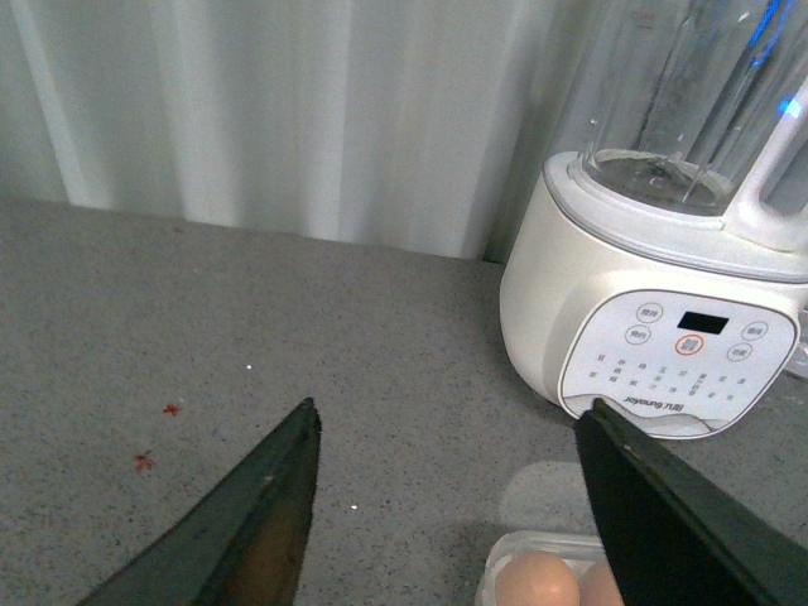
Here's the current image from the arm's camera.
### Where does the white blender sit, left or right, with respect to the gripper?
right

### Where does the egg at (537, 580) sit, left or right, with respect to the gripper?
right

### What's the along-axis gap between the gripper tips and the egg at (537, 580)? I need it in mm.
77 millimeters

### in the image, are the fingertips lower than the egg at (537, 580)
no

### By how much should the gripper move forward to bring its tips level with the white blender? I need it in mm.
216 millimeters

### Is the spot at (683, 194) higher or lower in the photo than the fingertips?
higher

